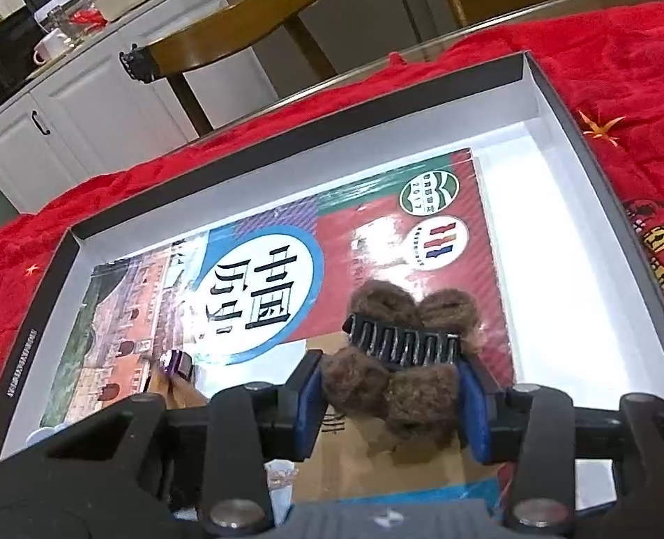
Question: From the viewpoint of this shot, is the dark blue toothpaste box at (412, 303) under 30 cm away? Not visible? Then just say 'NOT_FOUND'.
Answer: NOT_FOUND

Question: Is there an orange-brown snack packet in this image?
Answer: nope

